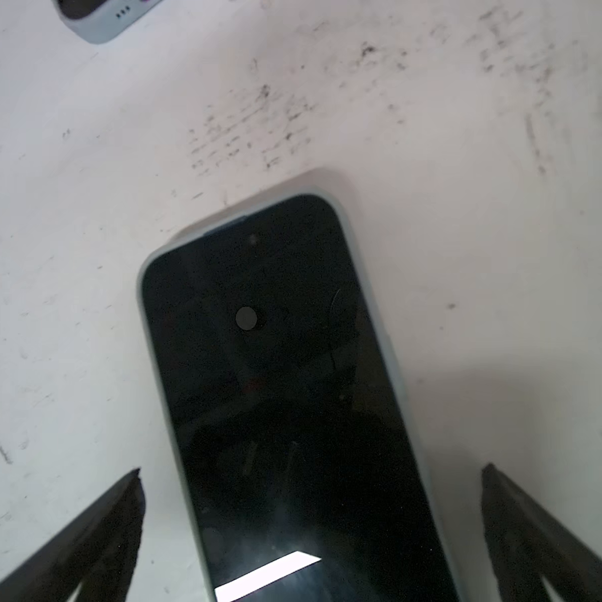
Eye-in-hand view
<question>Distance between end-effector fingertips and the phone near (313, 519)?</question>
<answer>about 13mm</answer>
